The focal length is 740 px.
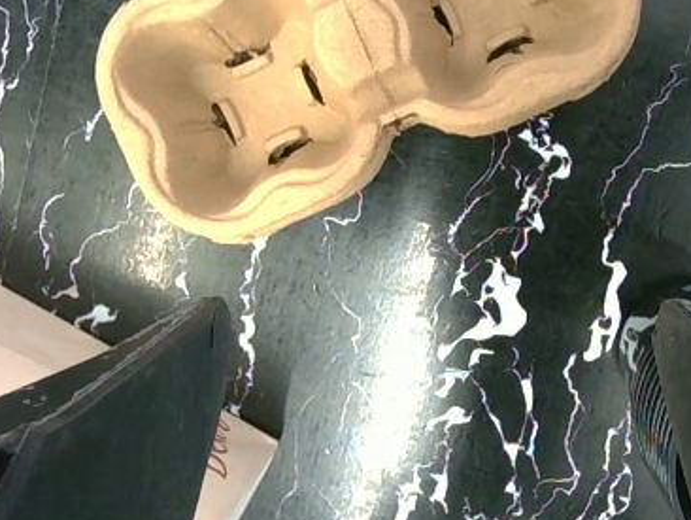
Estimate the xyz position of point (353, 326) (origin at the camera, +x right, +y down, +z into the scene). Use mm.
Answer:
(5, 33, 382)

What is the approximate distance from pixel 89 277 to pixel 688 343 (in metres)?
0.34

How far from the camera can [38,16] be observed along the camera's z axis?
385 millimetres

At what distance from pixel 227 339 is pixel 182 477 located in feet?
0.11

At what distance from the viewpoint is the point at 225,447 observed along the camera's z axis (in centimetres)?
38.0

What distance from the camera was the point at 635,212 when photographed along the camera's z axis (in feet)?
1.14

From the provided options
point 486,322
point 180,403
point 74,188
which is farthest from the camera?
point 74,188

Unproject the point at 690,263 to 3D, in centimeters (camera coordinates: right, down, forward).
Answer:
(17.0, 0.2, 34.8)

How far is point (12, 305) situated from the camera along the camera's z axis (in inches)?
15.89

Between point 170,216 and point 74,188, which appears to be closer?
point 170,216

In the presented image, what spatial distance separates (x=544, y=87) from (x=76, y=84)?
9.45 inches

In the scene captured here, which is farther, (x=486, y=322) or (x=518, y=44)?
(x=486, y=322)

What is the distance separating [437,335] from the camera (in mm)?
375

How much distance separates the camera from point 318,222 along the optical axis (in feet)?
1.24

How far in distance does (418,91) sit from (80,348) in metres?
0.22

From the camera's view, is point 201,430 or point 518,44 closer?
point 201,430

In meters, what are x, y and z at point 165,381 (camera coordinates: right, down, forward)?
(-0.028, 0.019, 0.121)

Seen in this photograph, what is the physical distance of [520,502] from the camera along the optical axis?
0.38 meters

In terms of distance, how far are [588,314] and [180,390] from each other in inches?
10.86

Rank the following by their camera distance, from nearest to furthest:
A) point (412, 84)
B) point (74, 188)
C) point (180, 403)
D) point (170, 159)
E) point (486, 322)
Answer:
point (180, 403) < point (412, 84) < point (170, 159) < point (486, 322) < point (74, 188)

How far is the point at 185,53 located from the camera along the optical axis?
1.061 feet

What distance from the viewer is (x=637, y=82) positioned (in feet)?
1.11

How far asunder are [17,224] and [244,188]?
0.484 ft
